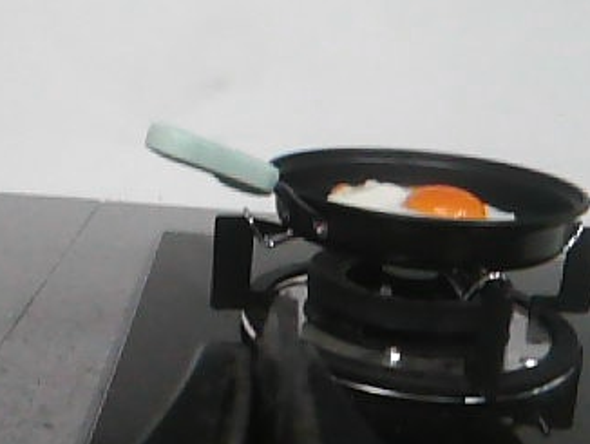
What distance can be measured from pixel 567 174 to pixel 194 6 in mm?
336

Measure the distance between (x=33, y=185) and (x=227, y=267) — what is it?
0.332m

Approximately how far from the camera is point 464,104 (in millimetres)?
726

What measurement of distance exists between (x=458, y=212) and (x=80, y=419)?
210 millimetres

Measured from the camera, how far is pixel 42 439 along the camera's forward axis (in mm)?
351

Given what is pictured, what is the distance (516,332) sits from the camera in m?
0.477

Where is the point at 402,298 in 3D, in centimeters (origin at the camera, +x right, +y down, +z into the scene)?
(5.3, 3.7, 43.9)

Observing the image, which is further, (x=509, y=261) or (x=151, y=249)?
(x=151, y=249)

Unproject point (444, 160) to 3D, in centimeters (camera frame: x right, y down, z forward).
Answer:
(8.9, -3.7, 53.1)

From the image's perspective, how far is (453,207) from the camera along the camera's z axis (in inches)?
17.92

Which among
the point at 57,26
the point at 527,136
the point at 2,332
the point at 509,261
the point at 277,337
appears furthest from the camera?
the point at 527,136

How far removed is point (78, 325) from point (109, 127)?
281 mm

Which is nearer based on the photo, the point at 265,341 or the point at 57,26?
the point at 265,341

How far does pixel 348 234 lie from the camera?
0.404 meters

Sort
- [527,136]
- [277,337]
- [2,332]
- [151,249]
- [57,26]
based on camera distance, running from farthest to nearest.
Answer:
[527,136], [57,26], [151,249], [2,332], [277,337]

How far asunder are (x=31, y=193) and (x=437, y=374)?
0.432 metres

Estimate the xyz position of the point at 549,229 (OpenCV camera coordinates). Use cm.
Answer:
(11.4, 0.3, 40.2)

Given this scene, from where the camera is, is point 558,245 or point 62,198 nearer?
point 558,245

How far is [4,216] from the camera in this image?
2.174ft

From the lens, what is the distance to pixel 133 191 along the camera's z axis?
28.73 inches

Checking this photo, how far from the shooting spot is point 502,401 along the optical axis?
1.352 feet

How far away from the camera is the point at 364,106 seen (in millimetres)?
722

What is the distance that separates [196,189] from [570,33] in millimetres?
327
